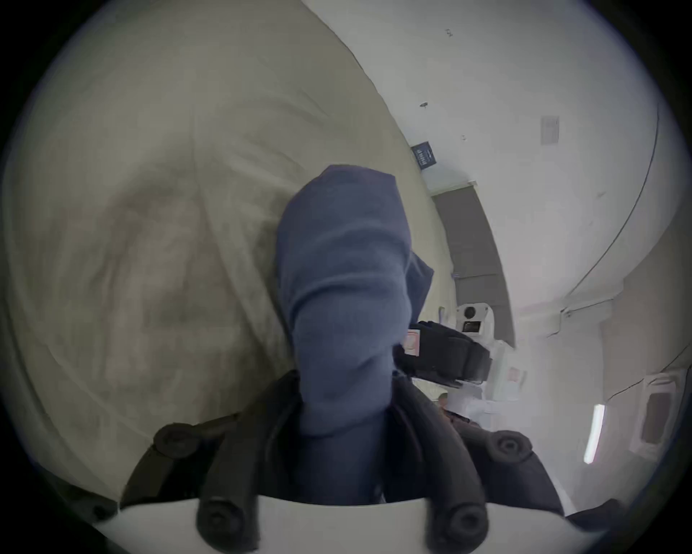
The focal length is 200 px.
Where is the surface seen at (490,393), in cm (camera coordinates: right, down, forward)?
(15.1, 12.1, 15.7)

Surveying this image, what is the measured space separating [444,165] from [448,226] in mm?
415

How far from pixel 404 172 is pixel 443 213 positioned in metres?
0.731

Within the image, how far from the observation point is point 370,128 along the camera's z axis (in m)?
0.325

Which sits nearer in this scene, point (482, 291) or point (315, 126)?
point (315, 126)

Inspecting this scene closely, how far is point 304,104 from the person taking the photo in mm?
150

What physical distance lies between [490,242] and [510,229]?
937 millimetres

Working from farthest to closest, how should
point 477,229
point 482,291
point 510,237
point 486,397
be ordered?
point 510,237 > point 477,229 > point 482,291 > point 486,397

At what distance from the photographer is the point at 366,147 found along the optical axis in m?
0.272

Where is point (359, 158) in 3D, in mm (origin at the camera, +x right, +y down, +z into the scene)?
(17, -155, 236)

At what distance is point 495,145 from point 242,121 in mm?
1397

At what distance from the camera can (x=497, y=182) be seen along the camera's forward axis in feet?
3.506

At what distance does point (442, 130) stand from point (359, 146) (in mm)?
1013

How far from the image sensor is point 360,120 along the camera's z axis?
0.284 m

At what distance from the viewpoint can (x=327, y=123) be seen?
18.1 centimetres

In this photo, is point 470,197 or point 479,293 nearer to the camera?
point 479,293

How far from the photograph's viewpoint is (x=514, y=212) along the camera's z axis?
4.118ft

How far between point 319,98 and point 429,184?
1257 millimetres

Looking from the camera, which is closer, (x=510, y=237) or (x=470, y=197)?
(x=470, y=197)

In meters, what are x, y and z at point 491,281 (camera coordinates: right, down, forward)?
(0.691, 0.019, 0.818)

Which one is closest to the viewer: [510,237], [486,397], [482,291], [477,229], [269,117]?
[269,117]

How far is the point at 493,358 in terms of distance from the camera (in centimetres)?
16.9

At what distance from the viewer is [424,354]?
0.518ft
